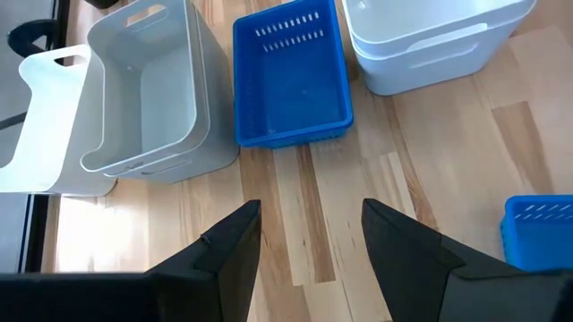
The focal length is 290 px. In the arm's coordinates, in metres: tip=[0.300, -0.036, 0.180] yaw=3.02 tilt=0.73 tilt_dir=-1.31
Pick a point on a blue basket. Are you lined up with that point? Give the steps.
Blue basket: pixel (293, 107)
Going straight down, the gripper lands at: (361, 240)
Error right in the picture ≈ -0.066 m
Error up in the picture ≈ 0.154 m
Picture right, in the arm's axes = (cos(yaw), sin(yaw)) = (cos(3.02), sin(3.02)) = (-0.993, 0.121)
Picture up, in the arm's axes = (-sin(yaw), cos(yaw)) = (-0.121, -0.993)
Move = error right · picture right + error up · picture up = -0.066 · (-0.993, 0.121) + 0.154 · (-0.121, -0.993) = (0.047, -0.161) m
Target = tip + move = (0.300, -0.036) + (0.047, -0.161) = (0.347, -0.197) m
Distance to move = √(0.047² + (-0.161)²) = 0.168 m
Lined up (within 0.02 m)? 0.168 ≥ 0.02, so no
